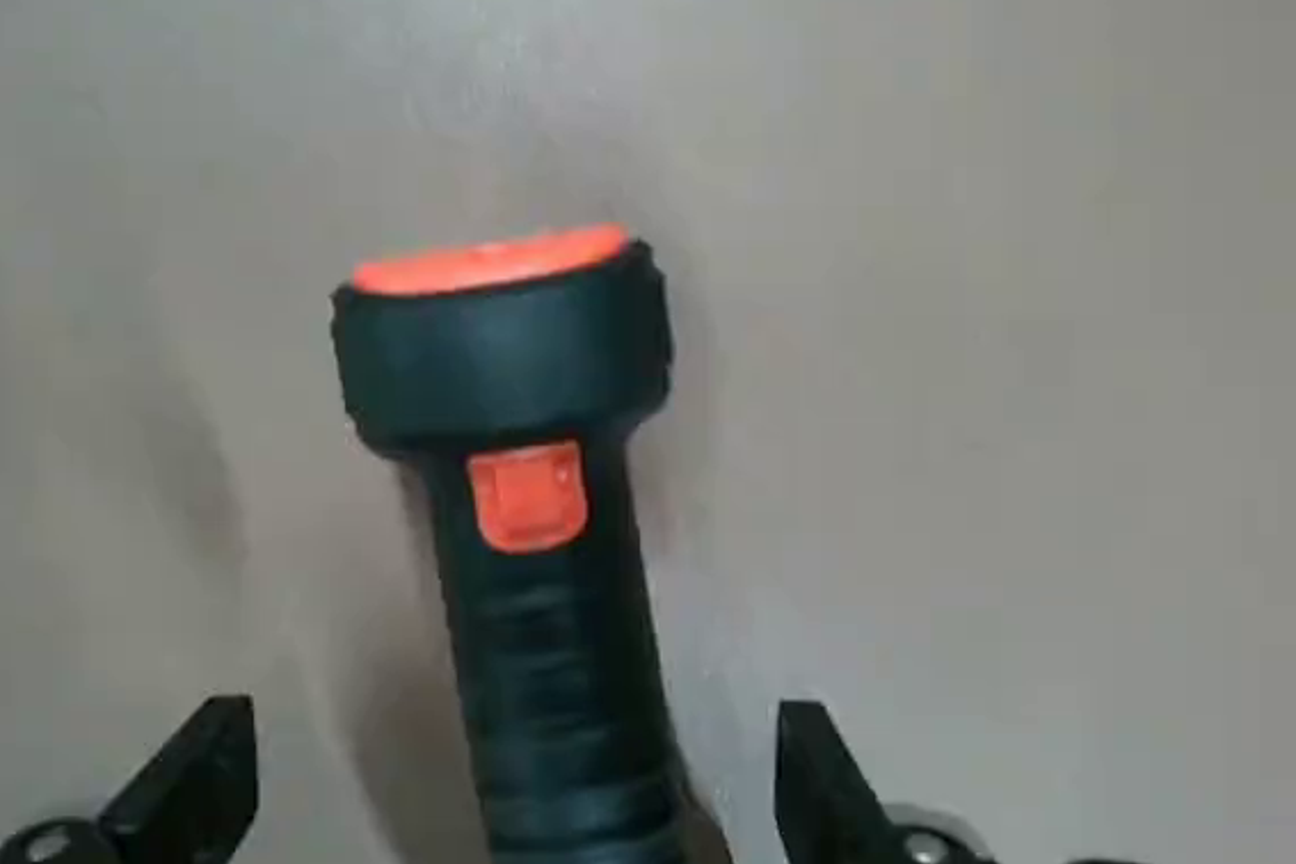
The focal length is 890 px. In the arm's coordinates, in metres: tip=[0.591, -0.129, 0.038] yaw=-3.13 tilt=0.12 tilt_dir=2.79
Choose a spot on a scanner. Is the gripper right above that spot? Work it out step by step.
Scanner: at (520, 577)
Going straight down, the gripper lands at: (521, 713)
Error right in the image ≈ -0.002 m
Error up in the image ≈ 0.035 m
Image right, in the arm's axes = (cos(yaw), sin(yaw)) = (cos(-3.13), sin(-3.13)) = (-1.000, -0.012)
Image up, in the arm's axes = (-sin(yaw), cos(yaw)) = (0.012, -1.000)
Move = error right × image right + error up × image up = -0.002 × (-1.000, -0.012) + 0.035 × (0.012, -1.000) = (0.002, -0.035) m
Goal = tip + move = (0.591, -0.129) + (0.002, -0.035) = (0.593, -0.164) m
Length of the move = √(0.002² + (-0.035)²) = 0.035 m
Lined up (within 0.02 m)? 0.035 ≥ 0.02, so no
